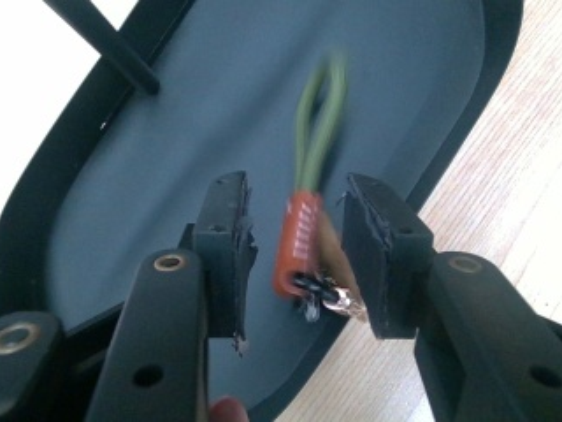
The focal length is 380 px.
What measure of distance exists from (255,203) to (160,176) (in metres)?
0.051

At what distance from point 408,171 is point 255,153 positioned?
75mm

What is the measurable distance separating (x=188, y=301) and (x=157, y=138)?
15.0cm

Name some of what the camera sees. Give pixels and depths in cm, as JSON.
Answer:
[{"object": "black rod", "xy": [106, 44], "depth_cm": 15.0}, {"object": "tray floor", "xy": [190, 132], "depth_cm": 19.5}]

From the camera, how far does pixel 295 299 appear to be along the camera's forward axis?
17.7 cm

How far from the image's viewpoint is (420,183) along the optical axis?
0.609 feet

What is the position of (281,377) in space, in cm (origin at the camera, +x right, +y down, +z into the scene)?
(0.0, 8.0, 18.3)

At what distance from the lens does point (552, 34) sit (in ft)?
0.611

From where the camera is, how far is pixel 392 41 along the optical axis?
0.628 ft

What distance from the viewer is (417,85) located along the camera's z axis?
0.620 ft

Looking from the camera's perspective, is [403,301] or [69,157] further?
[69,157]

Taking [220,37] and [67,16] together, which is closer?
[67,16]

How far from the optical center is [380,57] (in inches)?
7.53

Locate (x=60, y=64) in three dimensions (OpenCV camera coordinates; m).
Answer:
(-0.119, -0.079, 0.202)

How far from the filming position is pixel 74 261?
0.193m

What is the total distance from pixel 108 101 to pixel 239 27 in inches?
3.03

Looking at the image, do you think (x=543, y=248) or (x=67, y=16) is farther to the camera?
(x=543, y=248)

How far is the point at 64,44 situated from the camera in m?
0.202
